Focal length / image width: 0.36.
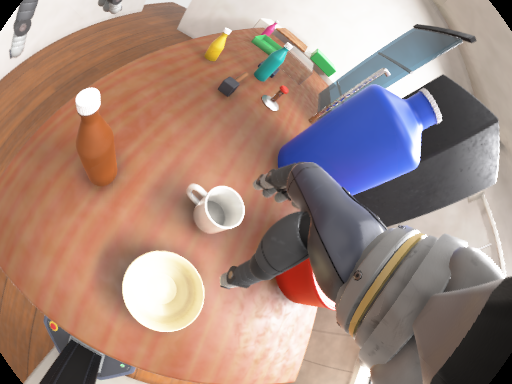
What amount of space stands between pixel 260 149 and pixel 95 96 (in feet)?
1.546

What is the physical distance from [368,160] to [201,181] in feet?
1.280

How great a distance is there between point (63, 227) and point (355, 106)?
2.187 ft

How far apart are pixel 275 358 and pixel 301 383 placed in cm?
133.1

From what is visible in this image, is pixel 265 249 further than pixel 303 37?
No

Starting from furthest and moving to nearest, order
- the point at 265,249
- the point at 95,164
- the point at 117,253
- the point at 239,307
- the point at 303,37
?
the point at 303,37, the point at 239,307, the point at 117,253, the point at 95,164, the point at 265,249

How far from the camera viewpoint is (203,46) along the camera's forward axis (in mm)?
593

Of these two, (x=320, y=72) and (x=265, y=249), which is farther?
(x=320, y=72)

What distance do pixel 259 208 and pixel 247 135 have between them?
23.1cm

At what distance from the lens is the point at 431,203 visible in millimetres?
827

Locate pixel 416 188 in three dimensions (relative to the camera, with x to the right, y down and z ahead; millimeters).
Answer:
(978, -21, 806)

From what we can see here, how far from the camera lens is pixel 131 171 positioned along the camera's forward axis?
0.309m

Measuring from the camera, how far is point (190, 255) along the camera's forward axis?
329 millimetres

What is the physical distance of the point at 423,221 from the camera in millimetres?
1505

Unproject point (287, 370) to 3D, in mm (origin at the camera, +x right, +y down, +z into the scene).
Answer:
(88, 501, 329)

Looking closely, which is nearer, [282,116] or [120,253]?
[120,253]

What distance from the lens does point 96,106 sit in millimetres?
134

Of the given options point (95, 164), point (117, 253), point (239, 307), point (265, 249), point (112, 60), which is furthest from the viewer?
point (112, 60)

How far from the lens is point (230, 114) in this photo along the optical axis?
533 mm

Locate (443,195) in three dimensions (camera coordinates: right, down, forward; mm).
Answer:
(1227, 23, 736)

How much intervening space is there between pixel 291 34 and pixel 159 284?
2.296m

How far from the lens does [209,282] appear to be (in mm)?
330

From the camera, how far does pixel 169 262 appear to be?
28.4 cm
